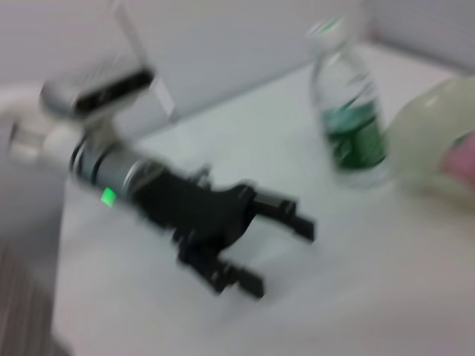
Operator: The length of the bottle at <344, 93> is what? Reply in plain English.
Robot: I'd say 6.8 inches.
Operator: To grasp the bottle at <344, 93>, what opening width is needed? Reply in plain English.
Robot: Around 2.4 inches across.
